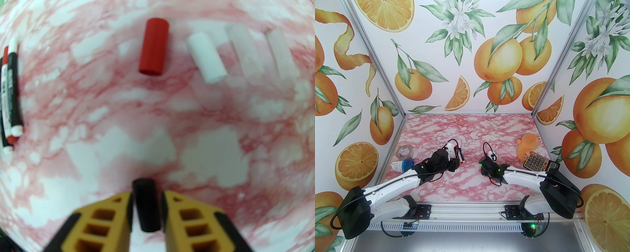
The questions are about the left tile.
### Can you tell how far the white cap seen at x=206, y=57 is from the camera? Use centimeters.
8.6 cm

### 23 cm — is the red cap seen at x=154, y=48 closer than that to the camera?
yes

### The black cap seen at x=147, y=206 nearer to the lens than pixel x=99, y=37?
yes

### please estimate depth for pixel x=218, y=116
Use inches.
3.8 in

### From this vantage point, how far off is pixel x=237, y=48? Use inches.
3.6 in

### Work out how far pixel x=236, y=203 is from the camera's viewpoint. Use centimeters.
8.9 cm

